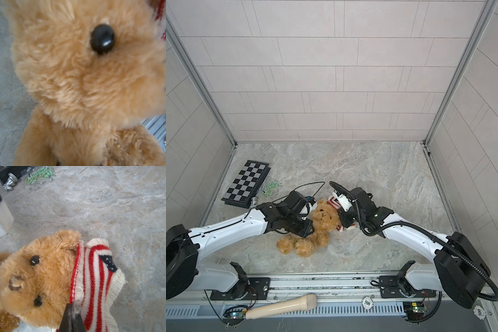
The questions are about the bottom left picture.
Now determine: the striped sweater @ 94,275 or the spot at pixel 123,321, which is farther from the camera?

spot at pixel 123,321

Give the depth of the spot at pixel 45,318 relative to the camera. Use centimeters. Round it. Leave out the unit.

9

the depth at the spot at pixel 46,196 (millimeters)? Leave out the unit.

285

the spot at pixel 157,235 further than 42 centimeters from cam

No

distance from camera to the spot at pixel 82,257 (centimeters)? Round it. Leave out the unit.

12

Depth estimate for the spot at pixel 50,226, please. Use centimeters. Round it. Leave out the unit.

25

